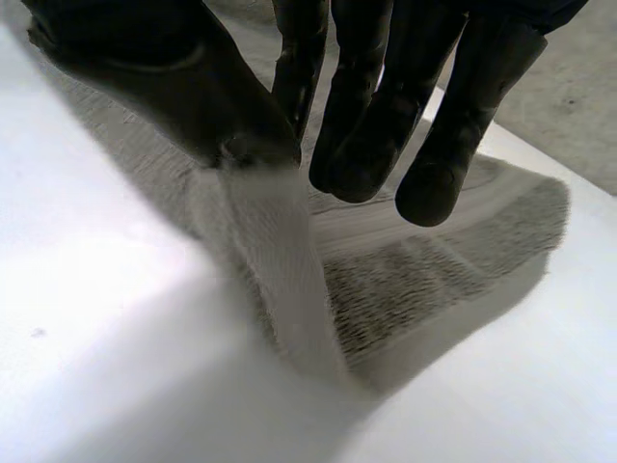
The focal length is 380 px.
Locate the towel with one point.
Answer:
(281,261)

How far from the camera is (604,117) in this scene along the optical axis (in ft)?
1.735

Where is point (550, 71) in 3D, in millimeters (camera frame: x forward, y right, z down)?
(555, 363, -231)

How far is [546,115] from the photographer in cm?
57.3

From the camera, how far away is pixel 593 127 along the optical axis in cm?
54.0

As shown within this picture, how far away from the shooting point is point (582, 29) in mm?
519

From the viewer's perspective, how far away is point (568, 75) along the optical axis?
0.543 metres

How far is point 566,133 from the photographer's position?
563 millimetres

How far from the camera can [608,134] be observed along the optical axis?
53.0 centimetres

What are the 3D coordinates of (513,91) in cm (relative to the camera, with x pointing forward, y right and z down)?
(59.3, 32.8, -21.6)

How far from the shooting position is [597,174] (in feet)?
1.808
